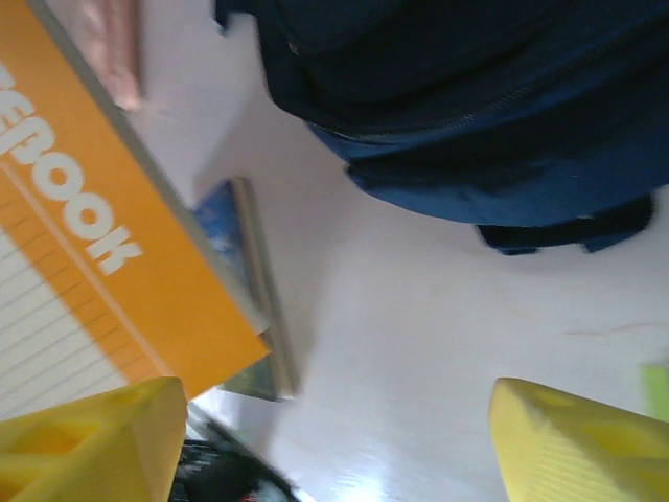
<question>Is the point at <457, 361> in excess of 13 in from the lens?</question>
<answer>Nope.</answer>
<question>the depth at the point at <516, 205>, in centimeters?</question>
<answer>14.3 cm.</answer>
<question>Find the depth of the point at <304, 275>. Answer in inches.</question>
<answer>13.4 in.</answer>
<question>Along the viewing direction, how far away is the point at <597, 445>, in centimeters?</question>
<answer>6.4 cm.</answer>
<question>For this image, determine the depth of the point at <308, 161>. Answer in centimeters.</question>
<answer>31.5 cm.</answer>
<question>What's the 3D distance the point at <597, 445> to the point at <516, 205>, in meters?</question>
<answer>0.094 m.</answer>
